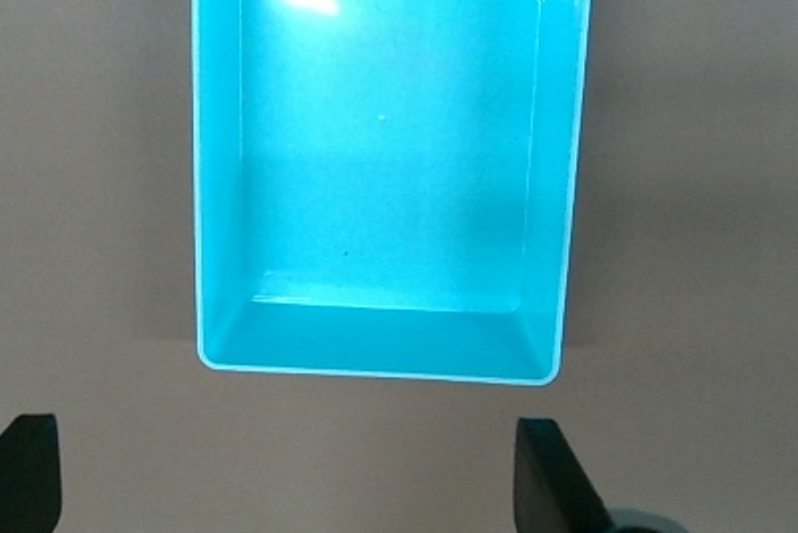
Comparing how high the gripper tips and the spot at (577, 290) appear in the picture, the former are lower.
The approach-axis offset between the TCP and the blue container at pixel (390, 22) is 16.4in.
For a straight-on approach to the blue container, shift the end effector 1.9in to the right and 5.3in up.
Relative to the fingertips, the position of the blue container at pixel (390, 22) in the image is higher.
